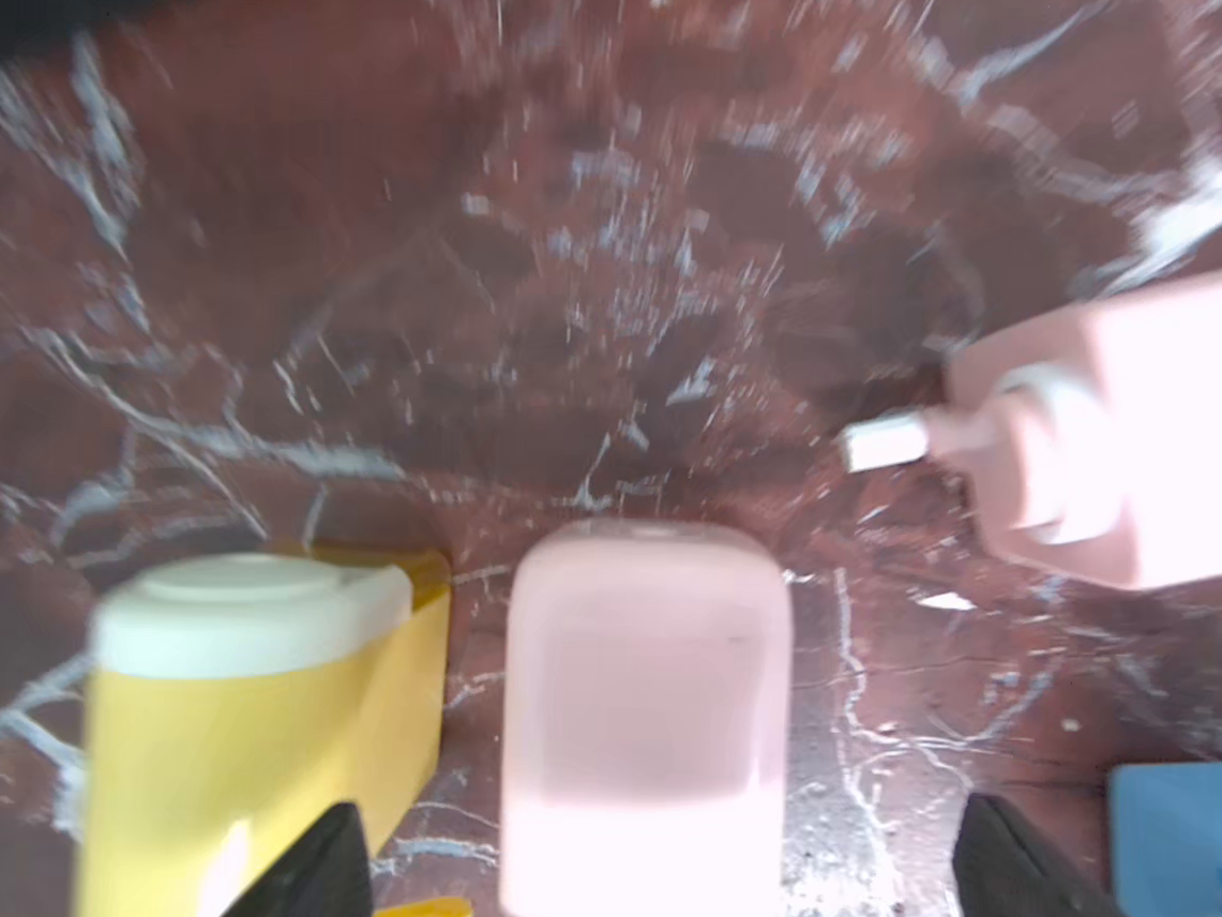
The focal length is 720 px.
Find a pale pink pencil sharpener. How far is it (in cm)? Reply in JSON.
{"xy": [648, 607], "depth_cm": 13.0}
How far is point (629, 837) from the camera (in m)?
0.13
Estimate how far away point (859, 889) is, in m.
0.20
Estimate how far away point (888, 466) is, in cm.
21.0
